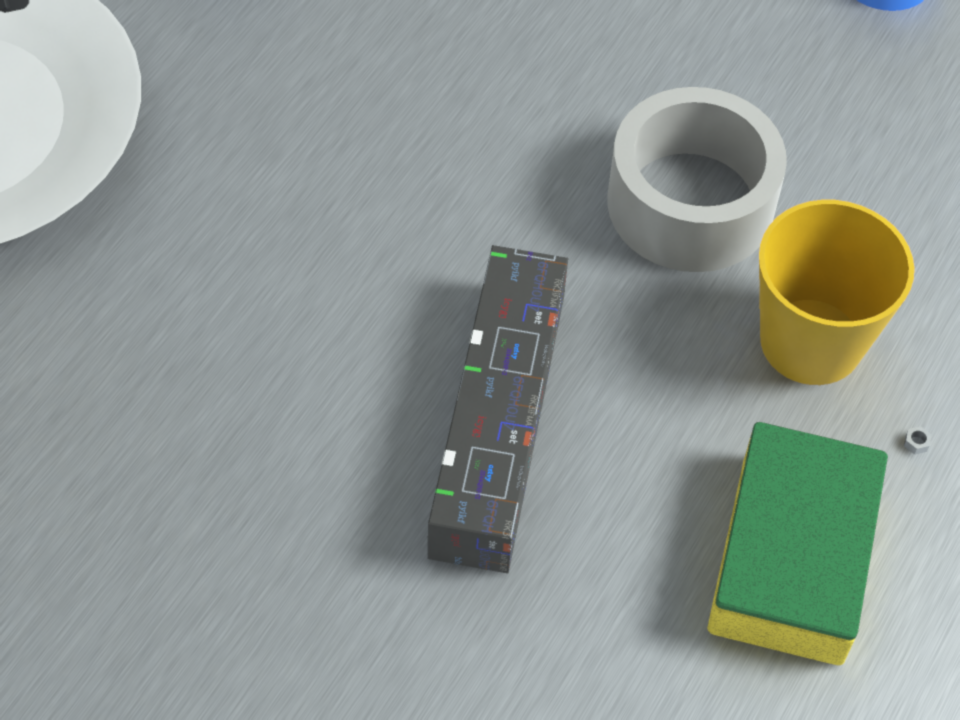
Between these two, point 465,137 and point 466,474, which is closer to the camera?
point 466,474

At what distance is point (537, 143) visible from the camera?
1163mm

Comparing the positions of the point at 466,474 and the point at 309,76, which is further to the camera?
the point at 309,76

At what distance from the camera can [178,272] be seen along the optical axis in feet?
3.628

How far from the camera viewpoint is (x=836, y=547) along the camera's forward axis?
3.211ft

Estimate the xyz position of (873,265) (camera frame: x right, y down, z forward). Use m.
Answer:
(0.217, -0.052, 1.060)

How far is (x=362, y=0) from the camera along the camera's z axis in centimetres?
122.2

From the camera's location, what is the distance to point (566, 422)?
1.059 meters

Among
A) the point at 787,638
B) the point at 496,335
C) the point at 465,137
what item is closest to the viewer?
the point at 787,638

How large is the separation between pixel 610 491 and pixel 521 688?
12.4cm

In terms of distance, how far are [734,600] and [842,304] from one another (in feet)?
0.712

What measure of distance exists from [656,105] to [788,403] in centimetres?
19.2

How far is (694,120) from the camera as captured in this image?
1135 millimetres

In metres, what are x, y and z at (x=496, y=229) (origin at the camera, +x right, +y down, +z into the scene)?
(0.010, -0.077, 1.128)

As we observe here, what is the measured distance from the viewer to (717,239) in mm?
1089

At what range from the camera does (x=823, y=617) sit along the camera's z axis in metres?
0.958

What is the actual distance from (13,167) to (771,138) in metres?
0.446
